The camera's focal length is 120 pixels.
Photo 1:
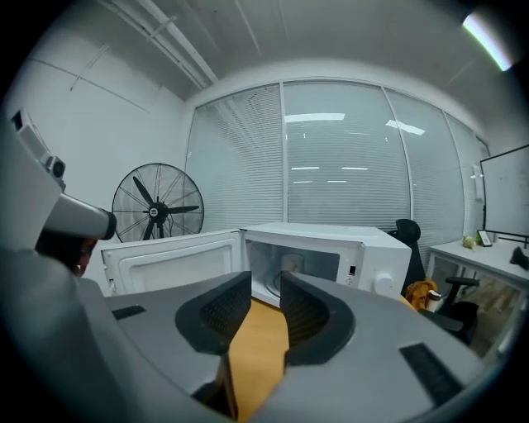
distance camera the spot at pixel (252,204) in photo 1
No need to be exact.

1.00m

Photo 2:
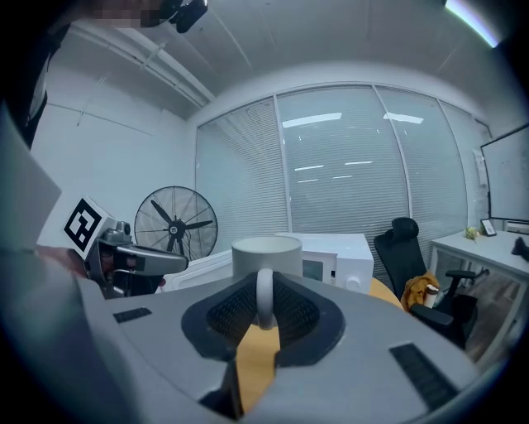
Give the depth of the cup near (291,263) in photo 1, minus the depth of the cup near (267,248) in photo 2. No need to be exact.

0.27m

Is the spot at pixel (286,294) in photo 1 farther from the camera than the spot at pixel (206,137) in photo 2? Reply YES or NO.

NO

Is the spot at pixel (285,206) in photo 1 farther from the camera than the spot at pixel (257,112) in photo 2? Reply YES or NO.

NO

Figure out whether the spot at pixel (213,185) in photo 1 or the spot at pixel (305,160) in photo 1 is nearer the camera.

the spot at pixel (305,160) in photo 1

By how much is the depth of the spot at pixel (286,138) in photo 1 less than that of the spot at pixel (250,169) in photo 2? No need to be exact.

0.23m

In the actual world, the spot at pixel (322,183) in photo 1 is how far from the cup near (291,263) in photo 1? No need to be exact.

0.68m

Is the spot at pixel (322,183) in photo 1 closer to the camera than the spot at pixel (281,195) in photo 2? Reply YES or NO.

YES

